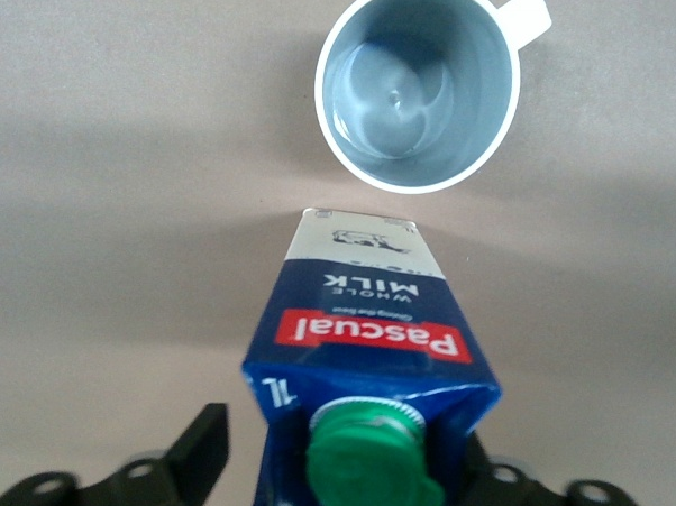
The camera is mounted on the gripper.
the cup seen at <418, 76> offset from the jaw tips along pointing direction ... 10.7 cm
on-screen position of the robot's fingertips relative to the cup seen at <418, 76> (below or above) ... below
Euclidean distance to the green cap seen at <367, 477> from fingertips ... 5.8 cm
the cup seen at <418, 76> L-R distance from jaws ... 4.3 cm to the right
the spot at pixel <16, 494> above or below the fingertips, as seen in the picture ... below
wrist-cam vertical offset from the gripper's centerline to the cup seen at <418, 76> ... 16.9 cm up
